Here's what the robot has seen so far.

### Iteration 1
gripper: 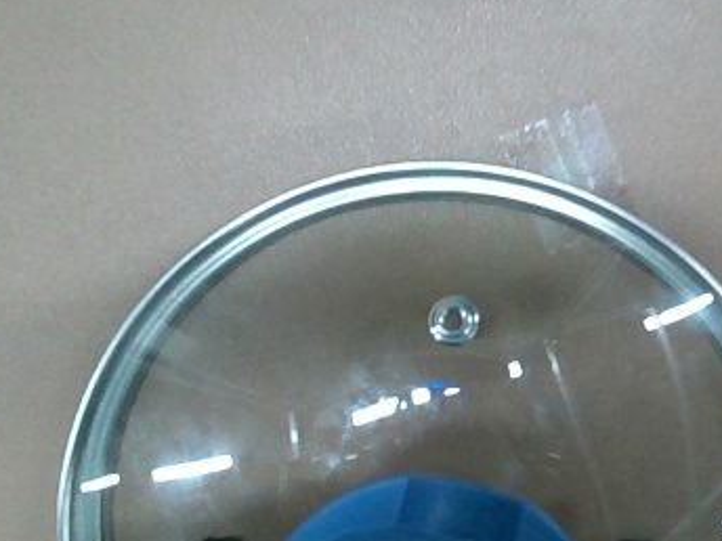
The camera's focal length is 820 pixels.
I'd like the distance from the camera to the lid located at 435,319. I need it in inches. Around 7.3 in

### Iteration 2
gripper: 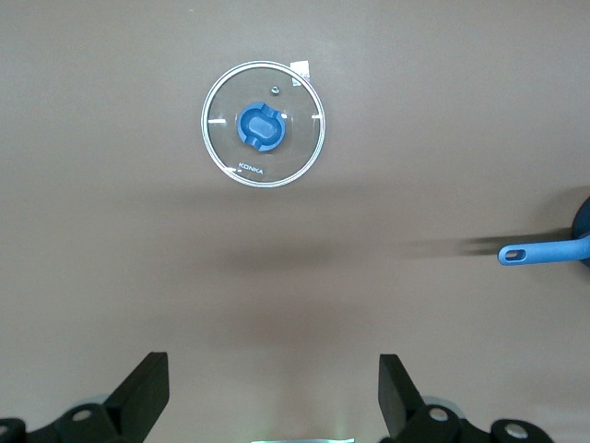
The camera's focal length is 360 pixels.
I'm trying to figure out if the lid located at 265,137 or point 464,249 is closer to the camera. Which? The lid located at 265,137
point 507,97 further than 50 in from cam Nope
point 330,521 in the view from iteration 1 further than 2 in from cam Yep
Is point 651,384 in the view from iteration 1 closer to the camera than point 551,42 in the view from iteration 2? Yep
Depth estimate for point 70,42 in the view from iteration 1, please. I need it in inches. Around 7.4 in
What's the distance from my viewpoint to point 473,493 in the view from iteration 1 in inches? Around 5.7 in
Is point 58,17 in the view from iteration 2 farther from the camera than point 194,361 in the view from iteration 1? Yep
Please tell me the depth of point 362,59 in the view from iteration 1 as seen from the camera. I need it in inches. Around 7.2 in
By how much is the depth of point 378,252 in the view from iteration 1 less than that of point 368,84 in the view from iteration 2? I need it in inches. 11.9 in
